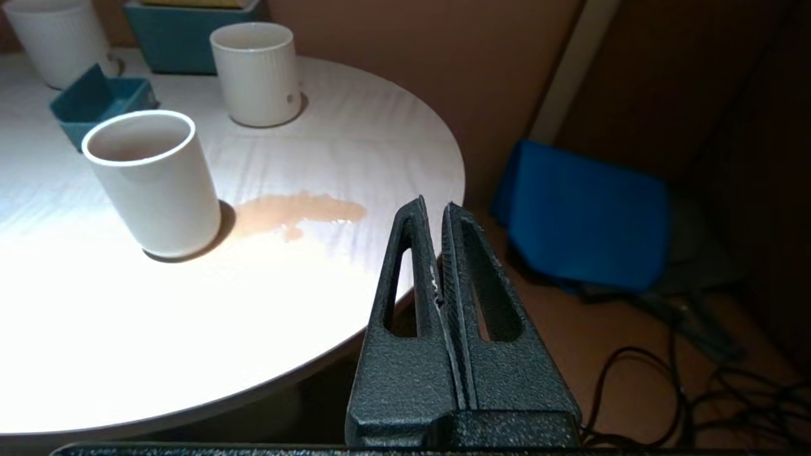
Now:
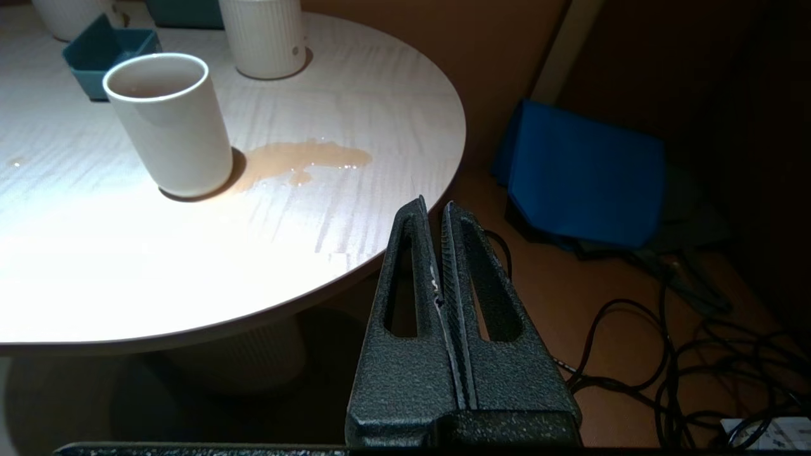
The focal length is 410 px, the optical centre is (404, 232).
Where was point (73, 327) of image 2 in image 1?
[32, 413]
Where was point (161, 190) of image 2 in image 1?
[144, 251]
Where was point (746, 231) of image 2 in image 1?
[754, 272]
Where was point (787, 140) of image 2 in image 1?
[791, 181]
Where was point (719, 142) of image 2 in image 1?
[720, 182]
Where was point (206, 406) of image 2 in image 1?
out of view
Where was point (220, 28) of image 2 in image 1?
[215, 75]
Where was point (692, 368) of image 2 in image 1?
[708, 422]
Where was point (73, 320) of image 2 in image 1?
[34, 404]
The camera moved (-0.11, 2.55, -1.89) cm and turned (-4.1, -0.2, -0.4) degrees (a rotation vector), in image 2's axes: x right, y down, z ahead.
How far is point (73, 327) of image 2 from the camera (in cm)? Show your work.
In image 1: (32, 413)
Lens distortion: small
With the camera's turn undone = (32, 413) rotated by (4.1, 0.2, 0.4) degrees = (44, 376)
Parallax in y = 376 - 327 = 49 px
Pixels from centre = 376 - 232 = 144 px
Depth = (focal length × move down - pixels from centre × move ahead) / parallax = (410 × 2.55 - 144 × (-1.89)) / 49 = (1045.5 - (-272.16)) / 49 = 1317.66 / 49 = 26.9 cm
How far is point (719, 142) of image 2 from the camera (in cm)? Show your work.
In image 1: (720, 182)
Lens distortion: small
With the camera's turn undone = (720, 182) rotated by (4.1, 0.2, 0.4) degrees = (726, 154)
Parallax in y = 154 - 142 = 12 px
Pixels from centre = 154 - 232 = -78 px
Depth = (focal length × move down - pixels from centre × move ahead) / parallax = (410 × 2.55 - (-78) × (-1.89)) / 12 = (1045.5 - 147.42) / 12 = 898.08 / 12 = 74.8 cm
